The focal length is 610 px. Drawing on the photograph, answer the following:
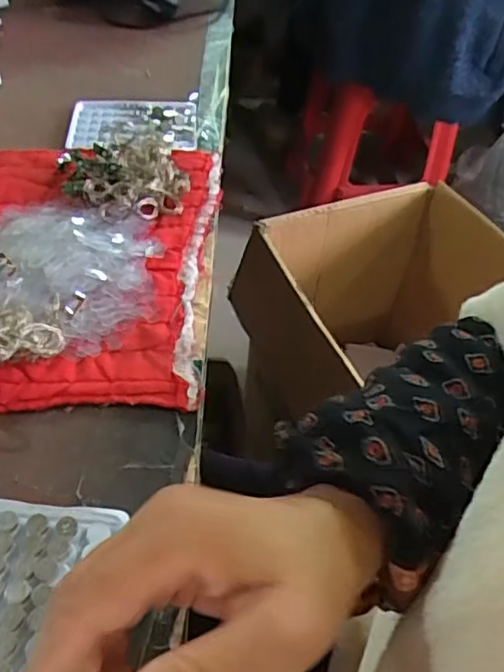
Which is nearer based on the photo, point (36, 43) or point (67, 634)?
point (67, 634)

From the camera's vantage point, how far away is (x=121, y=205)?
1.686 feet

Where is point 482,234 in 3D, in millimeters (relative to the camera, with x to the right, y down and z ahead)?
(393, -173, 1077)

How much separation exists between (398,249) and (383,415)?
0.816 metres

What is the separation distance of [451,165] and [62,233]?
1.372 metres

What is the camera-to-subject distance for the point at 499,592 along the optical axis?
208mm

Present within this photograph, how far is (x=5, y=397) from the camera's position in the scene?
0.391 meters

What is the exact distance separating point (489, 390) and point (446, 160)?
141.2 centimetres

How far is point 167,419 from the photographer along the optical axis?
39.8 centimetres

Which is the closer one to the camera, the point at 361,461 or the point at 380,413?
the point at 361,461

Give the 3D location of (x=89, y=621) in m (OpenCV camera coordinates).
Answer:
(-0.052, 0.091, 0.189)

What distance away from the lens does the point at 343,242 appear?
987 mm

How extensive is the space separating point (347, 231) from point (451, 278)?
27.1 centimetres

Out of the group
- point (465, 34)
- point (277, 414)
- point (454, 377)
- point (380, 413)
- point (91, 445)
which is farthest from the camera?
point (465, 34)

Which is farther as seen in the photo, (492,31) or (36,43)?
(492,31)

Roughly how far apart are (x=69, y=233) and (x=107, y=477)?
0.204 metres

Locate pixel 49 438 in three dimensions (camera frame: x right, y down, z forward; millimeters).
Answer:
(-132, 67, 383)

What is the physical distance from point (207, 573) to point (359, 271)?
0.893 metres

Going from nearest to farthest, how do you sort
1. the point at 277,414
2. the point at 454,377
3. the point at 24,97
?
the point at 454,377
the point at 24,97
the point at 277,414

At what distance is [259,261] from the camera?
0.881 metres

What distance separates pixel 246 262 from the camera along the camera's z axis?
92.2 cm

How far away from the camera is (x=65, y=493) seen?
0.361 meters

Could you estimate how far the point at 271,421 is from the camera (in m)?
1.006
